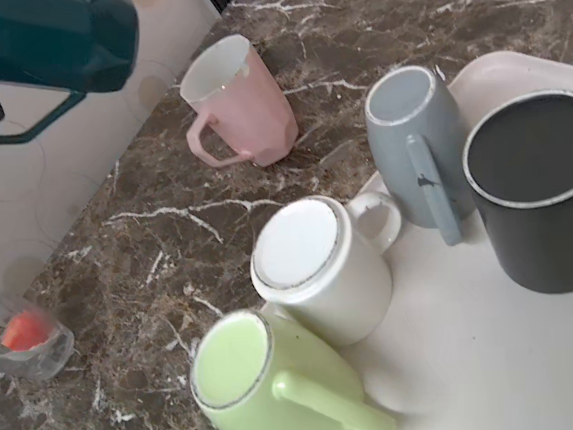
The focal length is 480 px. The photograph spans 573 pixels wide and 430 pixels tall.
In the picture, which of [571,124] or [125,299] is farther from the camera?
[125,299]

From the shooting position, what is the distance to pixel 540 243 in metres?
0.253

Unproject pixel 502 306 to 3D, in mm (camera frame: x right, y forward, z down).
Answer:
(149, 310, 59)

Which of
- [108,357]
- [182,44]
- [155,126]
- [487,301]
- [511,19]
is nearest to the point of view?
[487,301]

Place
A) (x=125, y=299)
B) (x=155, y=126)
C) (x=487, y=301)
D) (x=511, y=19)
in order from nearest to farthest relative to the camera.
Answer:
1. (x=487, y=301)
2. (x=511, y=19)
3. (x=125, y=299)
4. (x=155, y=126)

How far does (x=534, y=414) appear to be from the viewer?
265mm

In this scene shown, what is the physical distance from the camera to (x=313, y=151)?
1.686 feet

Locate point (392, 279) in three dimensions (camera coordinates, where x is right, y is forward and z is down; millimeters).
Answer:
(86, 371, 49)

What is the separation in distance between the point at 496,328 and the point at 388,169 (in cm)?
12.7

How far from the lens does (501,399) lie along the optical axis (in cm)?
28.1

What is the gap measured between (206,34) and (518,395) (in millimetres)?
730

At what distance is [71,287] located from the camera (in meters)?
0.630

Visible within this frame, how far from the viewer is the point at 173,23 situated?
2.833 ft

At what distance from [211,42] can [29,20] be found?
54.6cm

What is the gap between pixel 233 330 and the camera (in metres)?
0.293

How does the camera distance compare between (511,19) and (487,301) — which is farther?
(511,19)

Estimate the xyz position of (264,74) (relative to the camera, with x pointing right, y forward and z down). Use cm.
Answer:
(-1.8, 48.1, -13.0)

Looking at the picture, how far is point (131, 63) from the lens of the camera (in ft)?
1.084

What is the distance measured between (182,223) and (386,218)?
29.3 centimetres

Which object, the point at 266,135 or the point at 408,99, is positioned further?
the point at 266,135

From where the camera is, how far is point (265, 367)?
265 millimetres

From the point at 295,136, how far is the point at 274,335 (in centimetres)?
29.6

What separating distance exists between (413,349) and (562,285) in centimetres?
10.8
